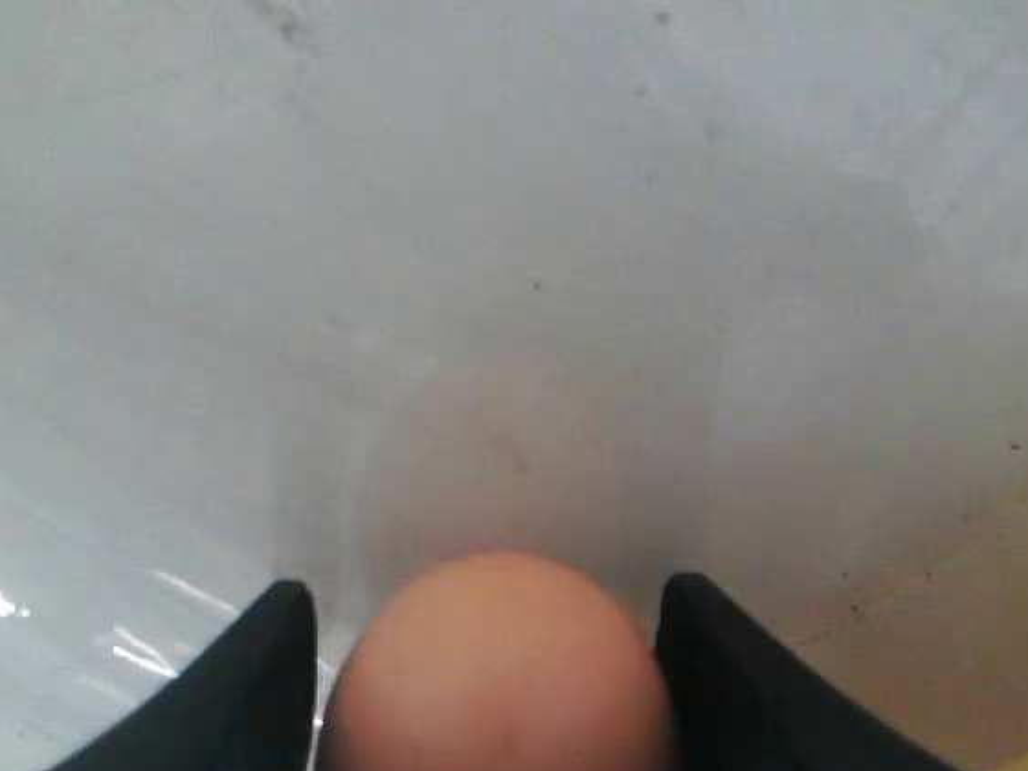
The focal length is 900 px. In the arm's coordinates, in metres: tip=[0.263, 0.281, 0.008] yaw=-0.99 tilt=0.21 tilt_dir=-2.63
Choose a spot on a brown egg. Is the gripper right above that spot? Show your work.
Brown egg: at (492, 726)
Spot straight below the gripper: (491, 634)
Gap right in the picture ≈ 0.000 m
Gap up in the picture ≈ 0.013 m (measured parallel to the ground, though from here the point appears below the landing spot)
Picture right, in the arm's axes = (cos(yaw), sin(yaw)) = (cos(-0.99), sin(-0.99)) = (0.549, -0.836)
Picture up, in the arm's axes = (-sin(yaw), cos(yaw)) = (0.836, 0.549)
Move = gap right · picture right + gap up · picture up = 0.000 · (0.549, -0.836) + 0.013 · (0.836, 0.549) = (0.011, 0.007) m
Target = tip + move = (0.263, 0.281) + (0.011, 0.007) = (0.274, 0.288) m
Length of the move = √(0.011² + 0.007²) = 0.013 m
Lined up (within 0.02 m)? 0.013 < 0.02, so yes
